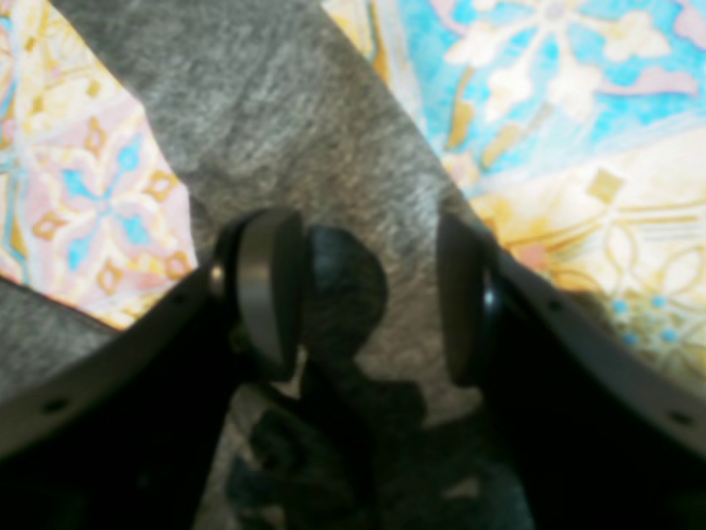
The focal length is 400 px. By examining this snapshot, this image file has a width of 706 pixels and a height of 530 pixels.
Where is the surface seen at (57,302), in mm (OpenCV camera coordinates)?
(-123, 15, 171)

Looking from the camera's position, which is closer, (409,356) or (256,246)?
(256,246)

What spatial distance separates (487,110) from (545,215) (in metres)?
0.038

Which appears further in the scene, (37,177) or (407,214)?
(37,177)

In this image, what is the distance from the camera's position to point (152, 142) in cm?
16.1

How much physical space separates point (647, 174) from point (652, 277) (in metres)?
0.029

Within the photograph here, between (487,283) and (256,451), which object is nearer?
(487,283)

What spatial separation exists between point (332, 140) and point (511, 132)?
58 mm

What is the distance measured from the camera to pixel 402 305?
127 millimetres

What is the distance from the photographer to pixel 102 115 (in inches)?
6.70

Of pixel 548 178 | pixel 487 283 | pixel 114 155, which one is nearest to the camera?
pixel 487 283

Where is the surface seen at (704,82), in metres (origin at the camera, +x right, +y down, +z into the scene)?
(0.097, -0.050, 0.107)

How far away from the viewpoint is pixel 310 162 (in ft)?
0.467

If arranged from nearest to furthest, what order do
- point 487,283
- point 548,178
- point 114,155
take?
1. point 487,283
2. point 548,178
3. point 114,155

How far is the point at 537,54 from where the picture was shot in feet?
0.401

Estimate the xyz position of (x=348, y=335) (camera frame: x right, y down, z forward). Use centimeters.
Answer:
(-0.1, 2.1, 12.3)

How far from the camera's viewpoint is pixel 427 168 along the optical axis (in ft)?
0.426

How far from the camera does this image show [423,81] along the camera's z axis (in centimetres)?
13.3

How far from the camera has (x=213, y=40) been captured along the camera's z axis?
154 millimetres

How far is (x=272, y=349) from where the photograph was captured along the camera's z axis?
0.286 feet

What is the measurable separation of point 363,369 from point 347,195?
58mm

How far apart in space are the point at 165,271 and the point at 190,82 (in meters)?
0.073

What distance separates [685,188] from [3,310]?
253mm
